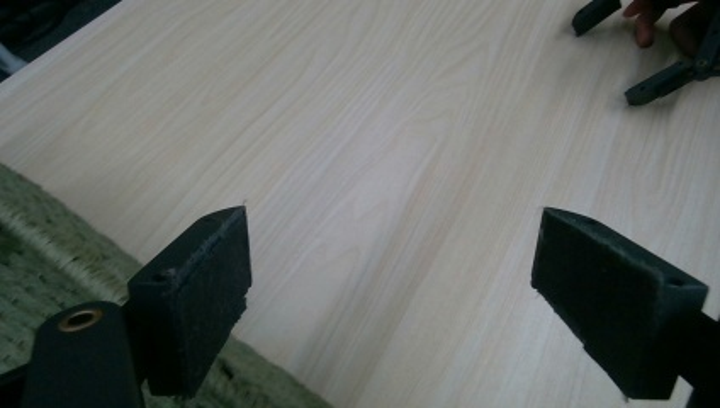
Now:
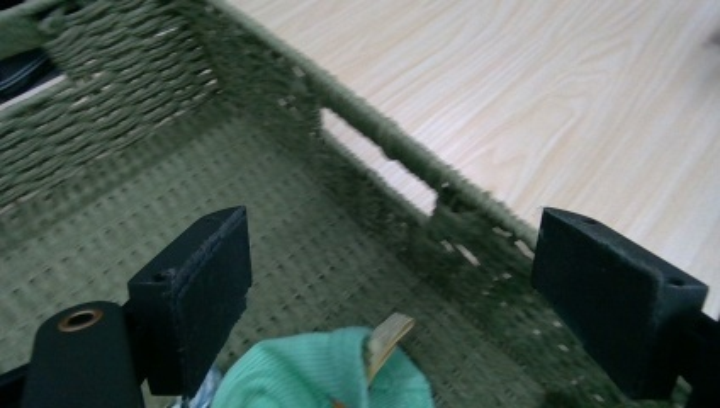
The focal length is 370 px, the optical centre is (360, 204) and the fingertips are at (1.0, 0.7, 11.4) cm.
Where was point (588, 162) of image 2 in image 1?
[454, 194]
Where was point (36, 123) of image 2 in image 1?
out of view
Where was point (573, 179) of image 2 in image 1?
[440, 218]
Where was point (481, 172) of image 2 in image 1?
[341, 233]
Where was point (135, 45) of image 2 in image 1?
out of view
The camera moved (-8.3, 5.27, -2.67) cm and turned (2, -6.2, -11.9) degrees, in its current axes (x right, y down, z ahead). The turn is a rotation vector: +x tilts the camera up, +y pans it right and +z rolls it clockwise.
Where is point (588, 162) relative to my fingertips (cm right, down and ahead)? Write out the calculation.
In image 1: (454, 194)
Lens distortion: small
Without the rotation = (454, 194) rotated by (-2, 6.2, 11.9) degrees = (496, 231)
Parallax in x = 496 - 588 = -92 px
Pixels from centre = 496 - 360 = 136 px
Depth = (focal length · move right - pixels from centre · move ahead) / parallax = (370 · (-8.3) - 136 · (-2.67)) / (-92) = (-3071 - (-363.12)) / (-92) = -2707.88 / (-92) = 29.4 cm
Right of the camera ≈ 18.3 cm
Down from the camera ≈ -3.4 cm
Offset = (right, down, depth) - fingertips = (18.3, -3.4, 29.4) - (1.0, 0.7, 11.4) = (17.3, -4.1, 18.0) cm
Would the fingertips close on that exact spot? no
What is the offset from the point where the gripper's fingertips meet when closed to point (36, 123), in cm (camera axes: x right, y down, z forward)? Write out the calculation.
In image 1: out of view, so can't triangulate
Estimated depth ≈ 24.2 cm
Right of the camera ≈ -21.4 cm
Down from the camera ≈ -5.4 cm
Offset = (right, down, depth) - fingertips = (-21.4, -5.4, 24.2) - (1.0, 0.7, 11.4) = (-22.4, -6.1, 12.8) cm
Would the fingertips close on that exact spot? no
